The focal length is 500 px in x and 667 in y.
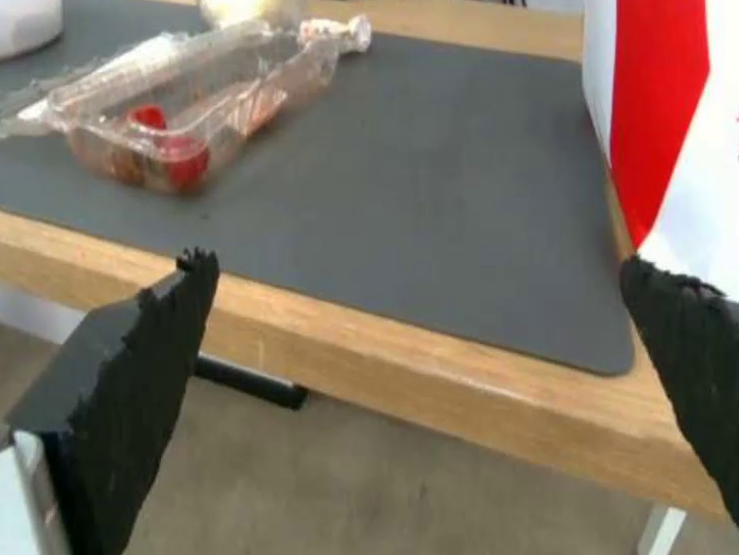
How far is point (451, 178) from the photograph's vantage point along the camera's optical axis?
316 millimetres

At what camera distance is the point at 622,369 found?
207 mm

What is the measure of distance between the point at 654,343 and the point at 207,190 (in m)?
0.24

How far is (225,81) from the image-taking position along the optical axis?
15.85 inches

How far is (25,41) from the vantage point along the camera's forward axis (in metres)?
0.43

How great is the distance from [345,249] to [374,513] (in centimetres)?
88.7

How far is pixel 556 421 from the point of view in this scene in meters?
0.20

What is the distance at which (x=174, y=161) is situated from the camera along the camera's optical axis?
0.27m

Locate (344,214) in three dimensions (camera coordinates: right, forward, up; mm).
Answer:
(-14, 280, 26)

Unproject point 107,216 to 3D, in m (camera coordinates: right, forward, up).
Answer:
(-0.139, 0.267, 0.024)

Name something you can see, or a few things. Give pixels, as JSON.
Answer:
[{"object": "box", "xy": [157, 111]}]

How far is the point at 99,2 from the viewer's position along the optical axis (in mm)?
597

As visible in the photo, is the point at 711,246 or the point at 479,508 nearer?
the point at 711,246

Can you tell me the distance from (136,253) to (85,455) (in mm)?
190

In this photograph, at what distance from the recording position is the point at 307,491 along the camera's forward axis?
1.08 metres

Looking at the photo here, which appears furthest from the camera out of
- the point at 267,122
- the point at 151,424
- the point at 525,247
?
the point at 267,122

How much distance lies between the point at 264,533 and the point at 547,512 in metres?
0.61

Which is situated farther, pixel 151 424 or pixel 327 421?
pixel 327 421
